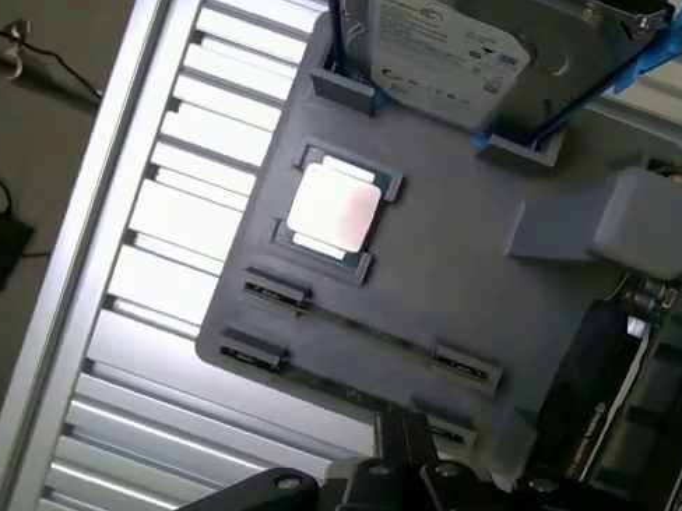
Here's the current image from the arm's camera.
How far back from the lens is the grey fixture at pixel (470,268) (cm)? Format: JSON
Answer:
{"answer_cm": 30.2}
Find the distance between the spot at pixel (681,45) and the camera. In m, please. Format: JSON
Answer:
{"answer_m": 0.154}
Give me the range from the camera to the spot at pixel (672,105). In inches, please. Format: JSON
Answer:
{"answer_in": 11.9}
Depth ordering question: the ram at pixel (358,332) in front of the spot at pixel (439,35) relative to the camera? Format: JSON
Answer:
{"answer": false}
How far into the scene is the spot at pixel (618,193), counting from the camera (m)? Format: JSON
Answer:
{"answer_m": 0.166}
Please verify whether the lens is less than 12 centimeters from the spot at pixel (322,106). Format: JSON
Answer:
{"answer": false}
